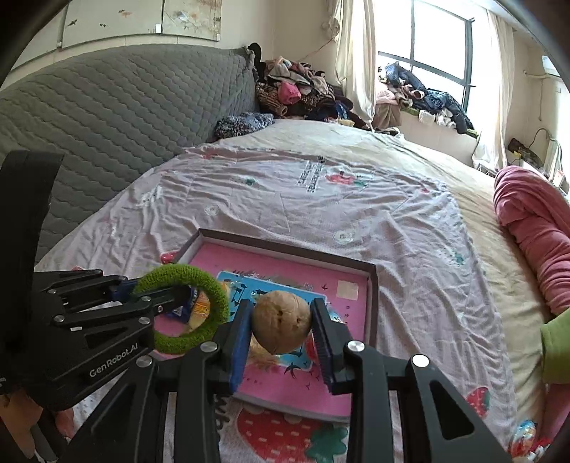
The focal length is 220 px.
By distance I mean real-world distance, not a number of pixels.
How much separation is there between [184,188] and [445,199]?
751mm

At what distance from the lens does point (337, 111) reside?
1460 millimetres

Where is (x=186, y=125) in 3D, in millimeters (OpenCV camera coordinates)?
(-442, -562, 810)

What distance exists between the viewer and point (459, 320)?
25.2 centimetres

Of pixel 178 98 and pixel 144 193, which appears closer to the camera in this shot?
pixel 144 193

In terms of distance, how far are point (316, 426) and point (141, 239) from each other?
448mm

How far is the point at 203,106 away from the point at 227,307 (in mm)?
1096

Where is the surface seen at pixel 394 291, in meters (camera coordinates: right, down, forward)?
(0.174, 0.066, 0.306)

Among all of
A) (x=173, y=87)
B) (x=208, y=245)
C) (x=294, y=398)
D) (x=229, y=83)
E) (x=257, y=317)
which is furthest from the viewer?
(x=229, y=83)

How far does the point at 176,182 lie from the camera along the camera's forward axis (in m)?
0.549

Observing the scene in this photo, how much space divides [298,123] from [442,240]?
3.861ft

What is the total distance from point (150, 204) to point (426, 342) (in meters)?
0.637

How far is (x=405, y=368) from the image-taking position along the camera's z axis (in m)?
0.066

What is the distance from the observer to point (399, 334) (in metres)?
0.253

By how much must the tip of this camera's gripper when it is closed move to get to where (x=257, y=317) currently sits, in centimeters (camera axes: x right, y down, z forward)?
(-1.4, -0.2, -2.4)

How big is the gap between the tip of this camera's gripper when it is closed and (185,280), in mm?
79

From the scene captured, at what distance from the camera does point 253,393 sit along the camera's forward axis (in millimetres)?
206

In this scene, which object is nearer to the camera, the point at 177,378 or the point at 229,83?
the point at 177,378

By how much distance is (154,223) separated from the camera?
421mm

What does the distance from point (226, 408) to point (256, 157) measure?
2.213 feet

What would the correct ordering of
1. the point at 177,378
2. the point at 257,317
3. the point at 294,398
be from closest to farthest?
1. the point at 177,378
2. the point at 257,317
3. the point at 294,398

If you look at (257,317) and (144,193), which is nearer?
(257,317)

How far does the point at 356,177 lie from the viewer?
59.0 cm

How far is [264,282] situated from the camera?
0.322 metres

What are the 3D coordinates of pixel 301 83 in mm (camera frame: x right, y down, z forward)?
(147, -1299, 1352)

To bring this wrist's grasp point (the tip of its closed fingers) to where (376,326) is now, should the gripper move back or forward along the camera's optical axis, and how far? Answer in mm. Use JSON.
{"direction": "forward", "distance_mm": 108}

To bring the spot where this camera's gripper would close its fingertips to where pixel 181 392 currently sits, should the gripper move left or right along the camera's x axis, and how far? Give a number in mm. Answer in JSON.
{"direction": "left", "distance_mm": 32}
